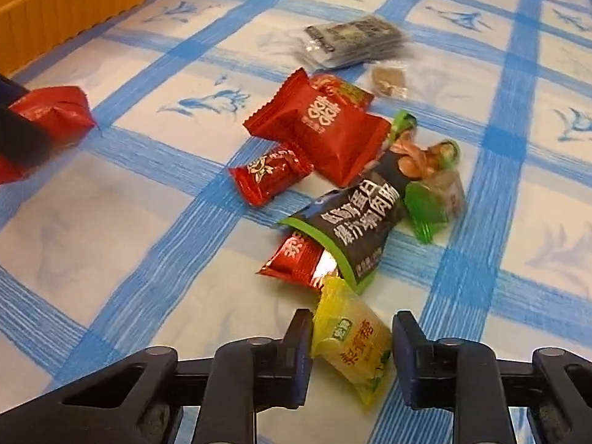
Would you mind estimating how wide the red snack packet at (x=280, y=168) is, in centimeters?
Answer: About 2.0cm
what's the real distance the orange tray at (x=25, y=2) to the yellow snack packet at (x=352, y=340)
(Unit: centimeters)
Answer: About 33.4cm
